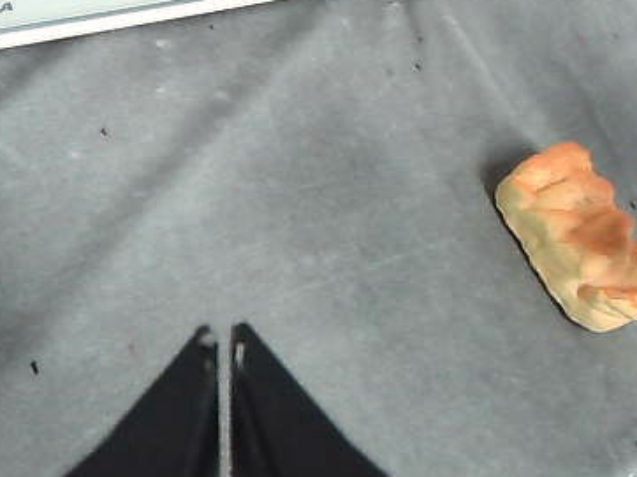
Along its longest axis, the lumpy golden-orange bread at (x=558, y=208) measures 10.0 centimetres.
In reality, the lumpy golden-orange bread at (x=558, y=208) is 5.6 centimetres wide.
